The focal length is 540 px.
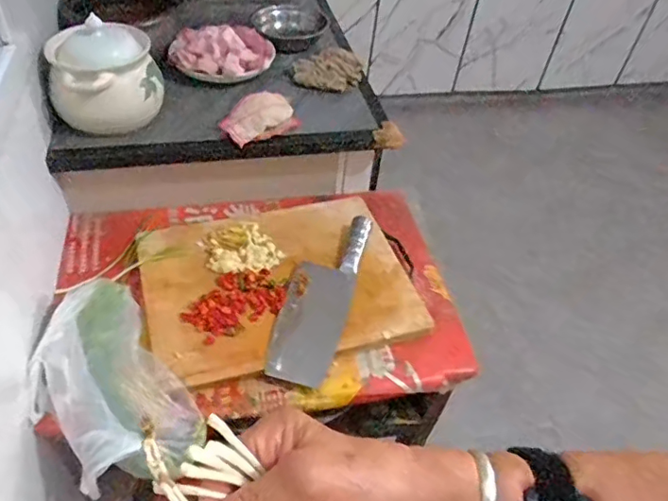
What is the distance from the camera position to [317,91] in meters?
1.014

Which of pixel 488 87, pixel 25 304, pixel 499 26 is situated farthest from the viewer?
pixel 488 87

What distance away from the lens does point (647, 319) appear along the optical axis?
1.667 metres

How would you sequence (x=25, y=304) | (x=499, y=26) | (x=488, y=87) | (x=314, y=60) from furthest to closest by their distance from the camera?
1. (x=488, y=87)
2. (x=499, y=26)
3. (x=314, y=60)
4. (x=25, y=304)

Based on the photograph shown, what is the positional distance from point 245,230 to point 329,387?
0.302m

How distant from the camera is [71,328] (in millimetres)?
684

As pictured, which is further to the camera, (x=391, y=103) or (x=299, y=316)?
(x=391, y=103)

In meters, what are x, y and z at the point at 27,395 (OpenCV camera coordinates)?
(-0.376, 0.178, 0.644)

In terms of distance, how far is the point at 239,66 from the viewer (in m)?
0.966

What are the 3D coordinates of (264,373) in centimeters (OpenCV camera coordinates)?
(-9.4, 16.5, 72.2)

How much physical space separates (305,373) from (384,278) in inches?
8.30

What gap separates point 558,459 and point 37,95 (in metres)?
0.818

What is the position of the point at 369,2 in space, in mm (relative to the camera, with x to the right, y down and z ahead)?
(141, -991, 2185)

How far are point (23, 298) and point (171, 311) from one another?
193mm

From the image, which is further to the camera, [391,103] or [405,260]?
[391,103]

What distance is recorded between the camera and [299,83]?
3.333ft

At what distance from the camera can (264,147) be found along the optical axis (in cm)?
88.9

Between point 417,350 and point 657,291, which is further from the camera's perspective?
point 657,291

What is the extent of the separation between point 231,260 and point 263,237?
0.073 metres

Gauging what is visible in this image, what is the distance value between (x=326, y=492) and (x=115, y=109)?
748 millimetres

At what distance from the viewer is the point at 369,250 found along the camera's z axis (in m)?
0.893

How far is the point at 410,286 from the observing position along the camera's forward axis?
85.7 centimetres

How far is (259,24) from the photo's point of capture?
1141 millimetres
